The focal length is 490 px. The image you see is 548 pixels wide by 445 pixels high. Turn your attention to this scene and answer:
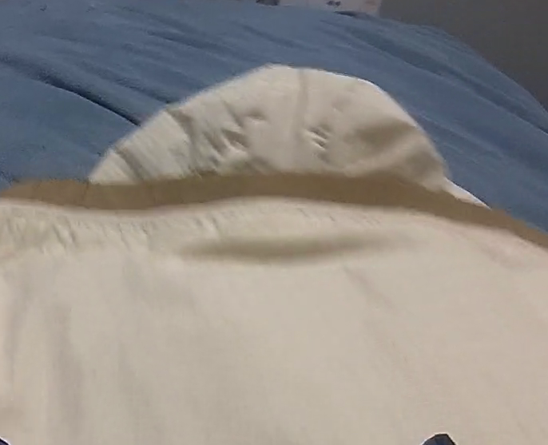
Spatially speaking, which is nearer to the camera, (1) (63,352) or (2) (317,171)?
(1) (63,352)

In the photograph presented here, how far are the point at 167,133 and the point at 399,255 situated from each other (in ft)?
0.540

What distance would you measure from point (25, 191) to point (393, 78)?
0.525 metres

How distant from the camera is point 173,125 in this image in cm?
31.7

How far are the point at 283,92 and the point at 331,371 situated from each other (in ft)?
0.626

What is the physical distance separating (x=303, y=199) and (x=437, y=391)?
0.452 ft

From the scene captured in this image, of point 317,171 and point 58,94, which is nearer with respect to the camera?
point 317,171

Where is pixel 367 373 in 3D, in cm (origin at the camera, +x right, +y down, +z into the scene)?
(3.9, 6.0, 19.2)

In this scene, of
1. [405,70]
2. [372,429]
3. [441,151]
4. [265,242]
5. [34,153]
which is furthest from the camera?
[405,70]

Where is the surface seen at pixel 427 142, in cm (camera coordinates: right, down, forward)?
(10.4, -5.6, 32.1)

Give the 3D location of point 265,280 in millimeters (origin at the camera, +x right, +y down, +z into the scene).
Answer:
(-4, 28, 237)

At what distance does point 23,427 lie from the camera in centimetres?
15.3

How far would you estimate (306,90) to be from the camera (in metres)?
0.320

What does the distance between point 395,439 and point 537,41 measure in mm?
2241

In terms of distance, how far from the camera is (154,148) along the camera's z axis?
0.311 meters

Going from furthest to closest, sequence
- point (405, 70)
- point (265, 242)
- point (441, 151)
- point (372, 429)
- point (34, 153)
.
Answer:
point (405, 70), point (441, 151), point (34, 153), point (265, 242), point (372, 429)

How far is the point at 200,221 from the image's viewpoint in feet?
0.887

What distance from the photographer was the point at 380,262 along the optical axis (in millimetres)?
258

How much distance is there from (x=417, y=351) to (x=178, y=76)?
43.7 centimetres

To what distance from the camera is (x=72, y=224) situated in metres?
0.263

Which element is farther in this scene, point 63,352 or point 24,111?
point 24,111

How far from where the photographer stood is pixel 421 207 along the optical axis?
0.980 feet

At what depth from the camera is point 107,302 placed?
20.9 cm
